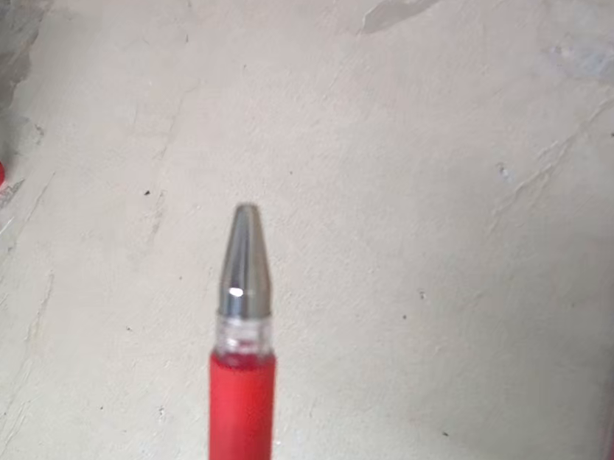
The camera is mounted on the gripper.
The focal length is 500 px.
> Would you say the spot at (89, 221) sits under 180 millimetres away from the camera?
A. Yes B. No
B. No
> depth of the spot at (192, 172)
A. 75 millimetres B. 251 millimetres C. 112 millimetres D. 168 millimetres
B. 251 millimetres
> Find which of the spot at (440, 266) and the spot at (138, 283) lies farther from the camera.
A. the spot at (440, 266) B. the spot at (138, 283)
B. the spot at (138, 283)
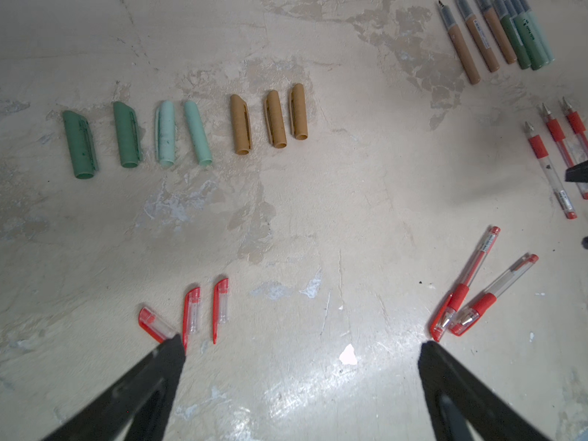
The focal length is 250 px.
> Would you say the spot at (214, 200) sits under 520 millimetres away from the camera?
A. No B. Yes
B. Yes
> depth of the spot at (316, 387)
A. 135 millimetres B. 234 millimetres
B. 234 millimetres
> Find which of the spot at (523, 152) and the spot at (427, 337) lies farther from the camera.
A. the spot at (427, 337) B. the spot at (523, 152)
B. the spot at (523, 152)
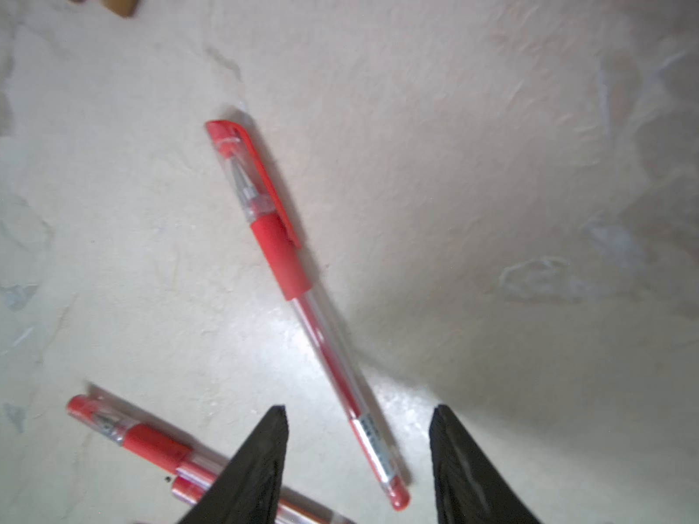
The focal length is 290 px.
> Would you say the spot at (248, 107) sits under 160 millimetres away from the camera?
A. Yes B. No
A. Yes
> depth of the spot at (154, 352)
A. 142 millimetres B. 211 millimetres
A. 142 millimetres
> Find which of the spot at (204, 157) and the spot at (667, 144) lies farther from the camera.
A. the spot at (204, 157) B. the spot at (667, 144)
A. the spot at (204, 157)
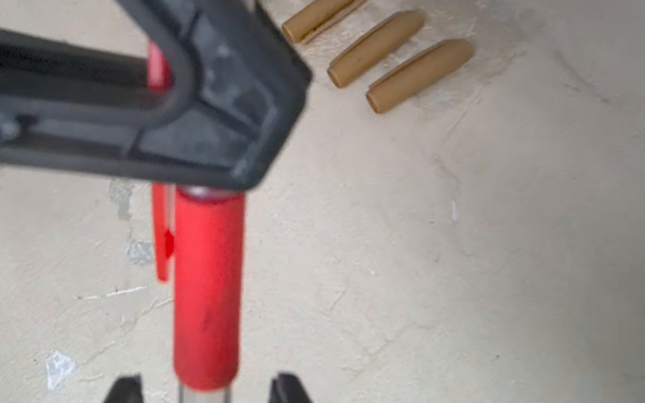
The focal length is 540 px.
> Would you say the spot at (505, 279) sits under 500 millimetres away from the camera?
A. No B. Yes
B. Yes
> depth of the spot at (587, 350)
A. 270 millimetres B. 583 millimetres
A. 270 millimetres
